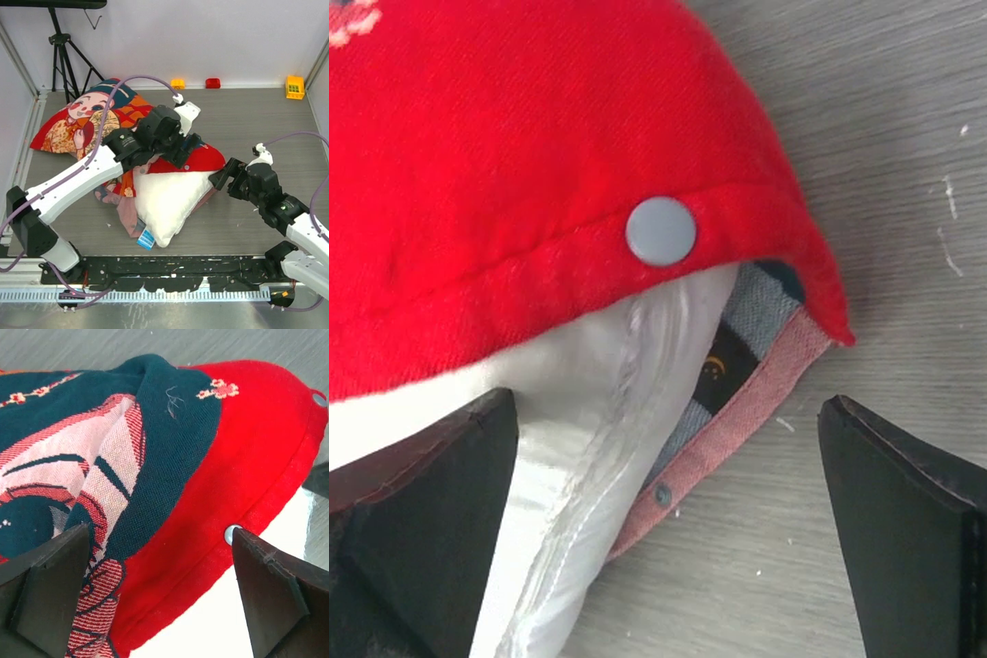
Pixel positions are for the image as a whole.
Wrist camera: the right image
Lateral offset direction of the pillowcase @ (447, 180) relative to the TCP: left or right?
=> Left, as far as I can tell.
